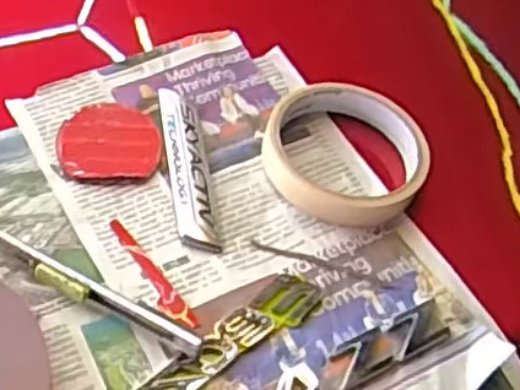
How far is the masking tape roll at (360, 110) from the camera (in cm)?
43.3
